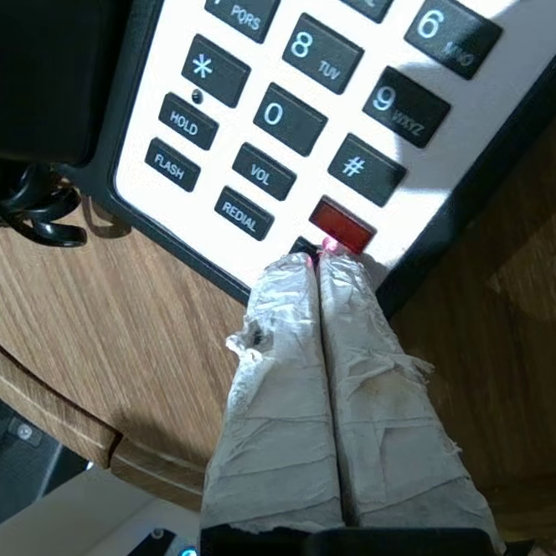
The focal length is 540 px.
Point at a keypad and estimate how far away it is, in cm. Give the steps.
Location: (322, 55)
Edge pixels: (291, 35), (351, 73)
Size in the image = √((351 - 291)² + (73 - 35)²) = 71 px
True size ≈ 1.4 cm
Depth = focal length · true size / size in the image = 540 · 1.4 / 71 = 10.6 cm
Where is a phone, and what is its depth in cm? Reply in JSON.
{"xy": [275, 126], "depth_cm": 11.8}
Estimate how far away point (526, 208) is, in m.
0.140
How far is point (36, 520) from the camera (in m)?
0.273
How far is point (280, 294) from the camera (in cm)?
10.6
